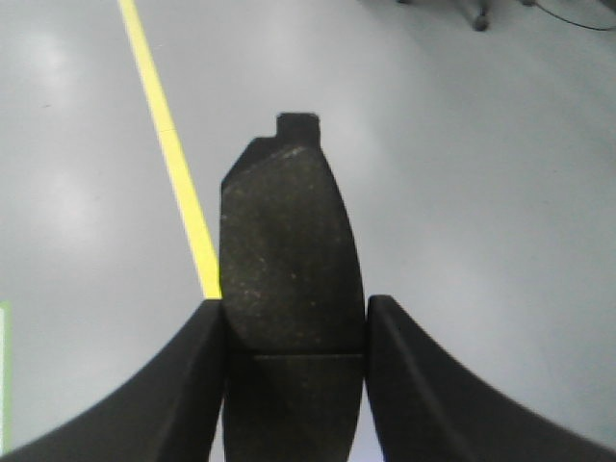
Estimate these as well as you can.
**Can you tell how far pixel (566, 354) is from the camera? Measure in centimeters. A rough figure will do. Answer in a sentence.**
In this image, the depth of pixel (566, 354) is roughly 131 centimeters.

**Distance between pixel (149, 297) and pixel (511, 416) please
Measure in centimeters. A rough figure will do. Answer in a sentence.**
The real-world distance between pixel (149, 297) and pixel (511, 416) is approximately 118 centimeters.

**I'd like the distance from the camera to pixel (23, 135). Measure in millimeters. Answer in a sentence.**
Along the camera's viewing axis, pixel (23, 135) is 1462 millimeters out.

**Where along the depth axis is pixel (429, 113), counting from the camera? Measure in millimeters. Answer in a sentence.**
Along the camera's viewing axis, pixel (429, 113) is 1654 millimeters out.

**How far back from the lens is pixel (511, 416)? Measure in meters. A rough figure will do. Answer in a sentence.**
The z-distance from the camera to pixel (511, 416) is 0.07 meters.

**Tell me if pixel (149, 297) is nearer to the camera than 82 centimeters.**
No

